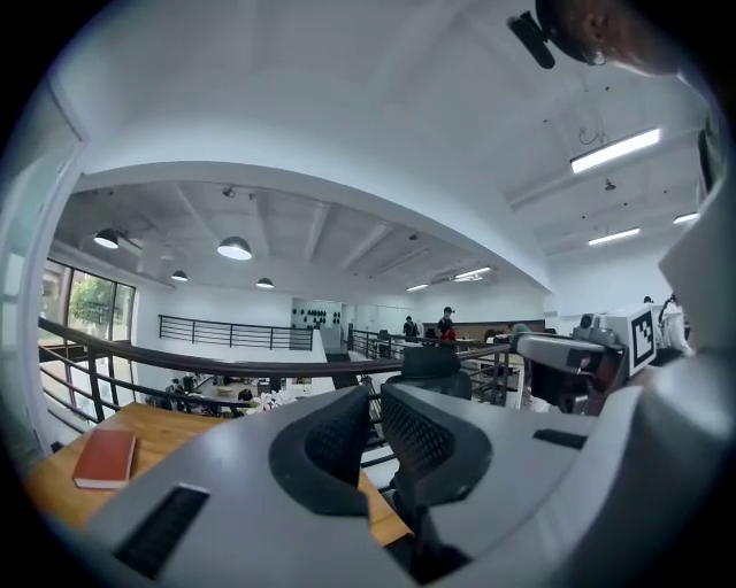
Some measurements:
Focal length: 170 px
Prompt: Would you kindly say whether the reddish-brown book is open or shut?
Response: It is shut.

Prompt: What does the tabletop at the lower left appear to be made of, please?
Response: It appears to be made of wood.

Prompt: Report the depth value at the railing at [231, 366]. A rough figure will do.
Response: I'd say 2 feet.

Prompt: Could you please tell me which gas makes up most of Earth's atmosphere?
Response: Nitrogen

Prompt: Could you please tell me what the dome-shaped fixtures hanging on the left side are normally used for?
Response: They are normally used to light up a room.

